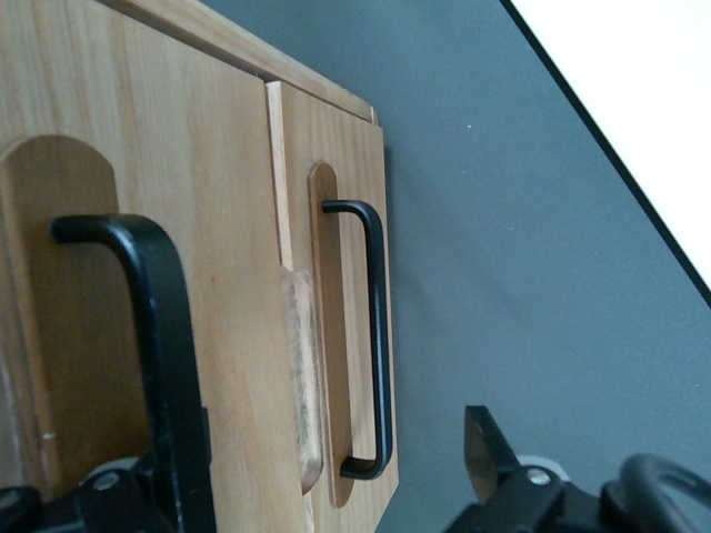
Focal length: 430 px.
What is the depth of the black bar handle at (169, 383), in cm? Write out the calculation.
True size ≈ 7.8 cm
Edge pixels: (103, 215), (211, 486)
Size in pixels = sqrt((211 - 103)^2 + (486 - 215)^2) = 292 px
Distance = focal length * true size / size in pixels = 430 * 7.8 / 292 = 11.5 cm
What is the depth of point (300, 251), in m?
0.228
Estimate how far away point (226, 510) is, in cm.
17.5
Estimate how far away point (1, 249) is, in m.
0.102
